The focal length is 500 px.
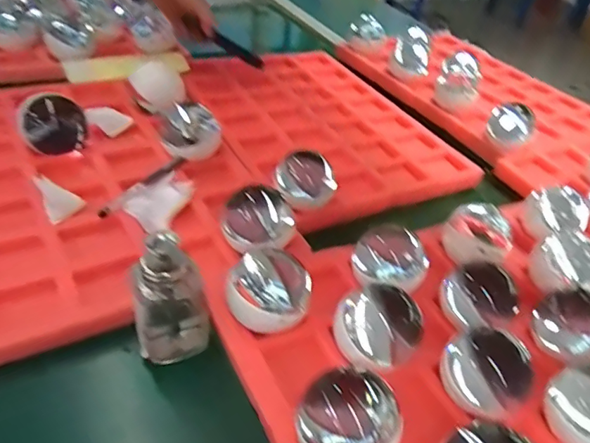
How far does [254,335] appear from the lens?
17.89 inches

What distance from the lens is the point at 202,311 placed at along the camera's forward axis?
444 millimetres

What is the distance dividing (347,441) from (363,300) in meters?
0.127

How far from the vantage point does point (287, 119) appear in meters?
0.857

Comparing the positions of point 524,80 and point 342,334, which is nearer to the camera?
point 342,334

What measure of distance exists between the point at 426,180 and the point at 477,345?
0.359 m

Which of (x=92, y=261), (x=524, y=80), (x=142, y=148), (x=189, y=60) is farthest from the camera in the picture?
(x=524, y=80)

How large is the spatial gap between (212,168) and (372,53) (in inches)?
22.12

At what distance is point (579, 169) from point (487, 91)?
0.980ft

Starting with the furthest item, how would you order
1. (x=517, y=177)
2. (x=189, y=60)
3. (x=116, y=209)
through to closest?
(x=189, y=60)
(x=517, y=177)
(x=116, y=209)

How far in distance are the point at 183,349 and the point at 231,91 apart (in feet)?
1.843

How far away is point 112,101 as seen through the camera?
784 millimetres

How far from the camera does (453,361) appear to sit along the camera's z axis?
1.330 feet

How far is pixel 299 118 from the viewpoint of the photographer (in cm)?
85.8

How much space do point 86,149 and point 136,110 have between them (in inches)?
5.67

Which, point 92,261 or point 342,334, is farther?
point 92,261

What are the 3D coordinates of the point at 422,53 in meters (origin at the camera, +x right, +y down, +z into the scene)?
(0.244, -0.318, 0.960)

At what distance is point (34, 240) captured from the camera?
54.9cm

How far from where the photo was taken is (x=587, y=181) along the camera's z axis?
2.407 feet

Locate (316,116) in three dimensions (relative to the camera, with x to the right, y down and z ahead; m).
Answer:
(0.037, -0.177, 0.862)

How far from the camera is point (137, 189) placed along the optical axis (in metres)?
0.611

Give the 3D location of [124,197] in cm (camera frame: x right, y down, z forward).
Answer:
(-19.7, -2.6, 59.8)
